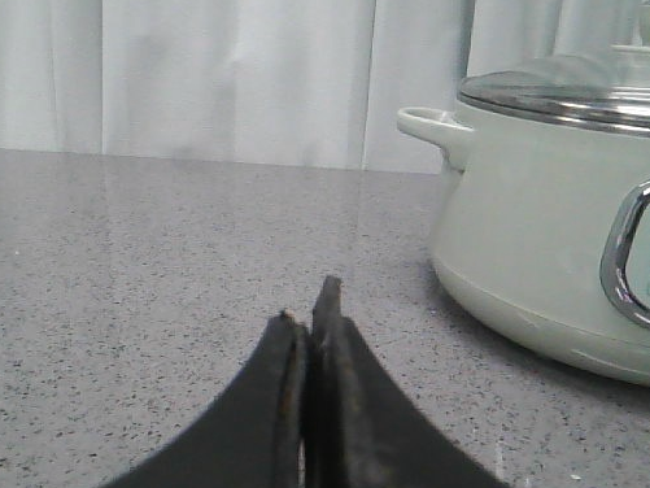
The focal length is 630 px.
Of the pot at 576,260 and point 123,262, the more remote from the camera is point 123,262.
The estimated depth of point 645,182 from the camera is 28.5 centimeters.
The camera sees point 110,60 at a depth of 73.3 centimeters.
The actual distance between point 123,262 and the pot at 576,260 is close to 30.3 centimeters.
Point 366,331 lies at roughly 37.7 centimeters from the camera.
